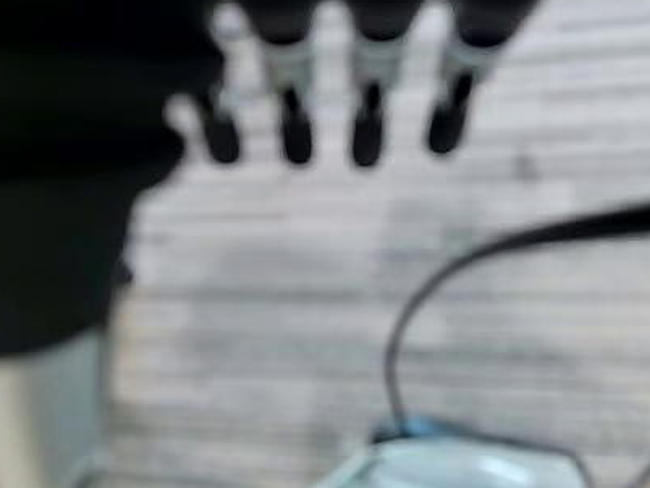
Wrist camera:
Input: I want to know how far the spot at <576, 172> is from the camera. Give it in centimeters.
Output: 56.2 cm or so.
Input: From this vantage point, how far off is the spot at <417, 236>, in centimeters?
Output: It's roughly 57.5 cm from the lens.
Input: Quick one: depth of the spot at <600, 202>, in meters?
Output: Looks like 0.543 m.
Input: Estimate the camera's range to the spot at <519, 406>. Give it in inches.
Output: Depth: 19.3 in.
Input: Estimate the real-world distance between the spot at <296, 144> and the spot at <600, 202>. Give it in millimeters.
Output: Roughly 488 mm in a straight line.
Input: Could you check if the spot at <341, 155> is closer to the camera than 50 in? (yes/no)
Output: yes
